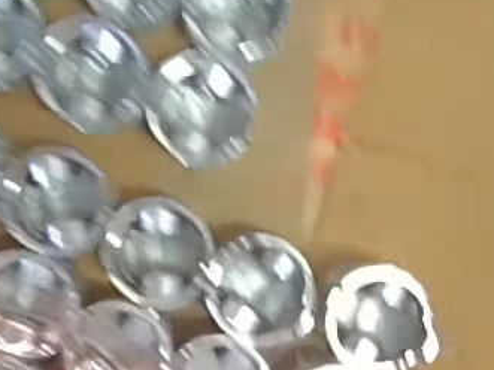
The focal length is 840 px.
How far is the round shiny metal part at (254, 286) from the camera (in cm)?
74.8
